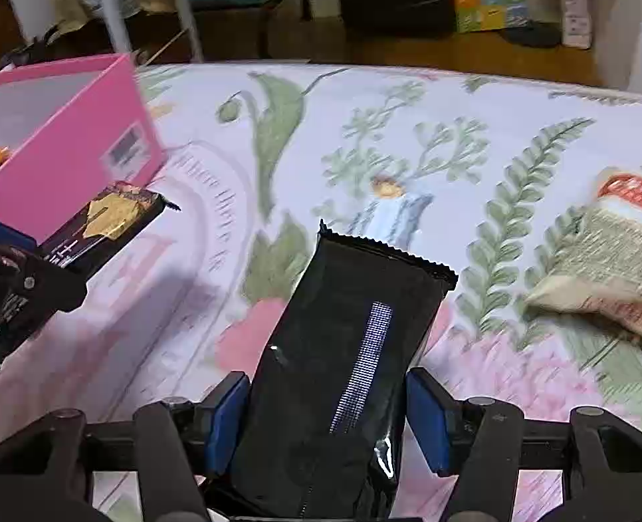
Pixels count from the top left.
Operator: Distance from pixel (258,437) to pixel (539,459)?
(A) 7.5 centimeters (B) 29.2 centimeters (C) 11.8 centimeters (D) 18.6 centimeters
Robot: (A) 7.5 centimeters
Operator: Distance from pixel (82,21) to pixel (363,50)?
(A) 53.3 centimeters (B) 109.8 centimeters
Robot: (B) 109.8 centimeters
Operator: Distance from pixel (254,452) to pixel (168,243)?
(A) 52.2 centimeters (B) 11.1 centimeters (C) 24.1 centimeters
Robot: (C) 24.1 centimeters
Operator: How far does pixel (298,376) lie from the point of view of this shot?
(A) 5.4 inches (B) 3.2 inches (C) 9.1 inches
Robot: (A) 5.4 inches
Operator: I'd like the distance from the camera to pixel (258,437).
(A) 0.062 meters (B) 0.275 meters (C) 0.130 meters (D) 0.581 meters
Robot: (C) 0.130 meters
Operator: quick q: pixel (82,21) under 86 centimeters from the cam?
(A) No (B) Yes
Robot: (A) No
